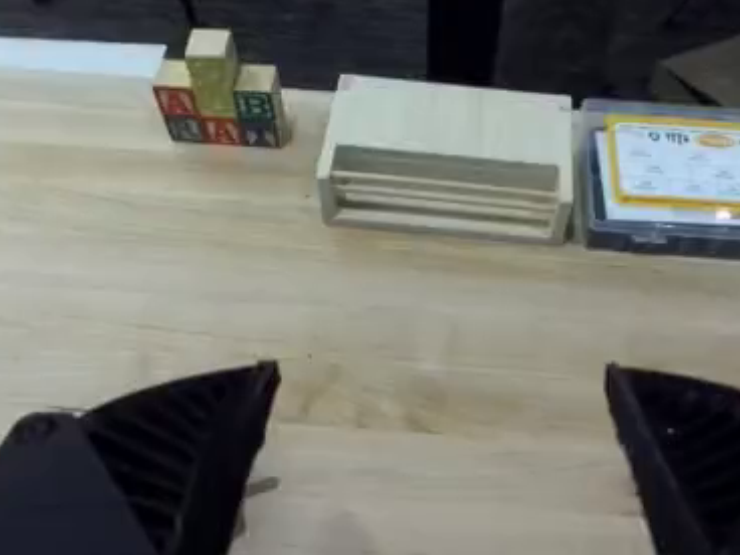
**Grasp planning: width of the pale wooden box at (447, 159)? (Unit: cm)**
Around 11.7 centimeters, I'd say.

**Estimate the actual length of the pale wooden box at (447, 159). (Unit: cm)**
Around 18.3 centimeters long.

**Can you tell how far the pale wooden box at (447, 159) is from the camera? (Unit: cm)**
The depth is 54.5 centimeters.

